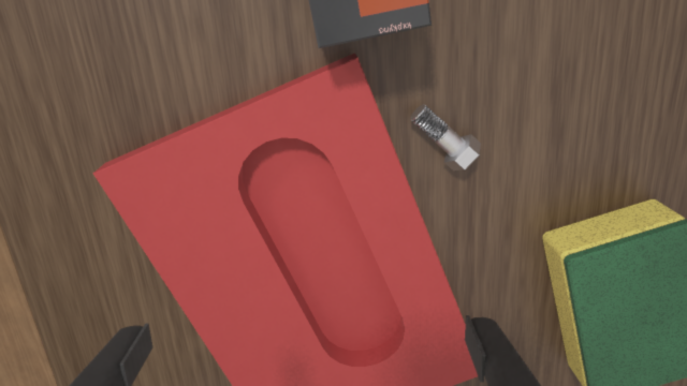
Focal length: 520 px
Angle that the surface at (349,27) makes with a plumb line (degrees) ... 90
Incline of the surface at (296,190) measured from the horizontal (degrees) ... 0
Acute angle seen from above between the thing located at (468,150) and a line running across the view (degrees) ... 41
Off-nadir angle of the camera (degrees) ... 22
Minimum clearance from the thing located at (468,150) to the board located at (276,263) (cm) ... 1.2
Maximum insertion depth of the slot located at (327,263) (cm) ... 1.3
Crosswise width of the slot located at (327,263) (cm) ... 4.5
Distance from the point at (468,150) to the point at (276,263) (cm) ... 10.6
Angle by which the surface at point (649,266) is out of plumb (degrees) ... 90
